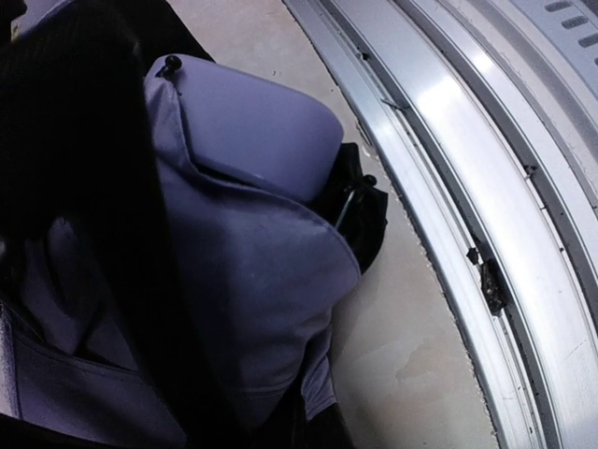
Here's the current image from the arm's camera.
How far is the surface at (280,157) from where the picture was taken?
I'd say 67 millimetres.

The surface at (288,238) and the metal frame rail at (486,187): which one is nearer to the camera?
The surface at (288,238), by the look of it.

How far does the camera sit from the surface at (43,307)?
Approximately 59 millimetres.

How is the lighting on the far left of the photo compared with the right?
Much darker on the left

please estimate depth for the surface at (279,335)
About 71 millimetres from the camera.

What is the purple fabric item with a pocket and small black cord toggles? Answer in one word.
Bag

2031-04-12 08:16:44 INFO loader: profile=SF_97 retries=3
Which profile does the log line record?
SF_97

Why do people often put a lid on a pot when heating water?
A lid traps heat and steam, so the water boils sooner.

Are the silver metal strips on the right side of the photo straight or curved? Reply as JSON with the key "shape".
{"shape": "curved"}

